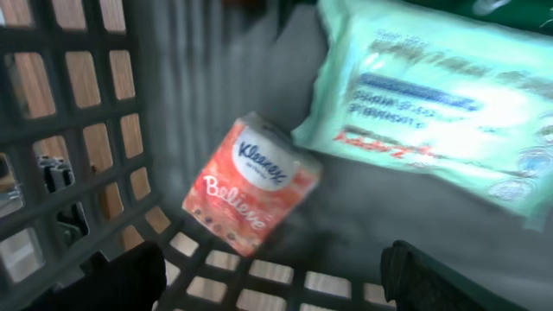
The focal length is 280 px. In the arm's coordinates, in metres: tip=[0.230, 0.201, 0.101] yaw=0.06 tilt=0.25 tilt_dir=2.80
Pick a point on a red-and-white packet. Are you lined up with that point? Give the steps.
Red-and-white packet: at (257, 177)
Going straight down, the gripper lands at: (302, 178)
Offset right in the image: about -0.025 m
Offset up in the image: about -0.001 m
Image right, in the arm's axes = (cos(yaw), sin(yaw)) = (cos(0.06), sin(0.06)) = (0.998, 0.060)
Image up, in the arm's axes = (-sin(yaw), cos(yaw)) = (-0.060, 0.998)
Move = offset right * image right + offset up * image up = -0.025 * (0.998, 0.060) + (-0.001) * (-0.060, 0.998) = (-0.025, -0.002) m
Goal = tip + move = (0.230, 0.201) + (-0.025, -0.002) = (0.205, 0.199) m
Length of the move = sqrt((-0.025)^2 + (-0.002)^2) = 0.025 m
Lined up (within 0.02 m)? 0.025 >= 0.02, so no
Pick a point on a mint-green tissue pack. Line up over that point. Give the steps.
Mint-green tissue pack: at (433, 106)
Going straight down, the gripper lands at: (302, 178)
Offset right in the image: about 0.060 m
Offset up in the image: about 0.042 m
Image right, in the arm's axes = (cos(yaw), sin(yaw)) = (cos(0.06), sin(0.06)) = (0.998, 0.060)
Image up, in the arm's axes = (-sin(yaw), cos(yaw)) = (-0.060, 0.998)
Move = offset right * image right + offset up * image up = 0.060 * (0.998, 0.060) + 0.042 * (-0.060, 0.998) = (0.057, 0.046) m
Goal = tip + move = (0.230, 0.201) + (0.057, 0.046) = (0.287, 0.247) m
Length of the move = sqrt(0.057^2 + 0.046^2) = 0.073 m
Lined up before moving (within 0.02 m)? 0.073 >= 0.02, so no
